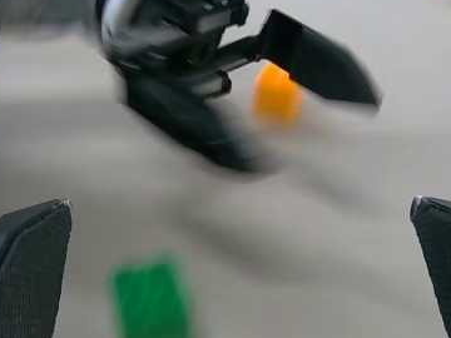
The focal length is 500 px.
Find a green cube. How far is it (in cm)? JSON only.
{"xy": [149, 294], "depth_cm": 19.4}
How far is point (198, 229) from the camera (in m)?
0.28
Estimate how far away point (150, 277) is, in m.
0.20
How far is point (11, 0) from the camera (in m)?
0.28
